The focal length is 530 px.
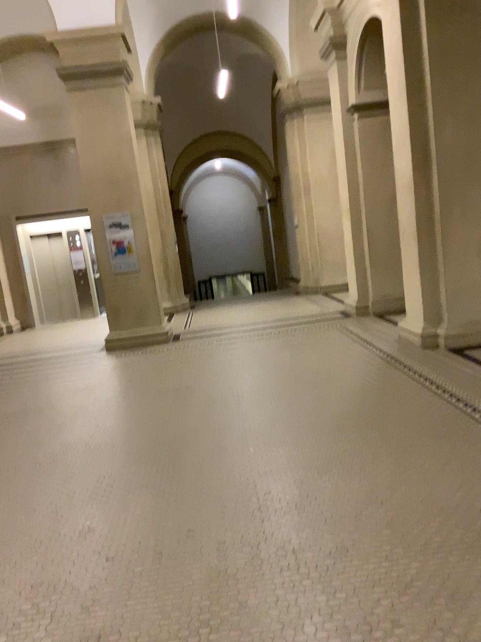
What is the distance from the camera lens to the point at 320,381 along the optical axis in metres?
4.83

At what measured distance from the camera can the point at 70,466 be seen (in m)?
3.71

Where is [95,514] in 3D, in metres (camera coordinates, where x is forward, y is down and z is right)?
(3.00, 1.13, -0.81)

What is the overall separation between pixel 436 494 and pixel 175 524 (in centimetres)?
136

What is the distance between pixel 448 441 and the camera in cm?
331

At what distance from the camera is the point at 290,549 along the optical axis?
2.44m

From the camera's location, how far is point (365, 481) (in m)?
2.95

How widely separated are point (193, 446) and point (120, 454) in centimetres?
53

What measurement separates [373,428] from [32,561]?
88.0 inches

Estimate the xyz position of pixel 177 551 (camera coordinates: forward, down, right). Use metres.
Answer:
(2.53, 1.13, -0.29)

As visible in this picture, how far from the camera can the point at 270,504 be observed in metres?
2.86

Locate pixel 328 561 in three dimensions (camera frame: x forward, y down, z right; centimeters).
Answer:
(231, 108, 39)

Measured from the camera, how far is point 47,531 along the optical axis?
288cm

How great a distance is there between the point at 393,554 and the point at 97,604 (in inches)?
50.4

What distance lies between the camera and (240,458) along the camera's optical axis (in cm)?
348

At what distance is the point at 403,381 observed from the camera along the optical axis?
452cm
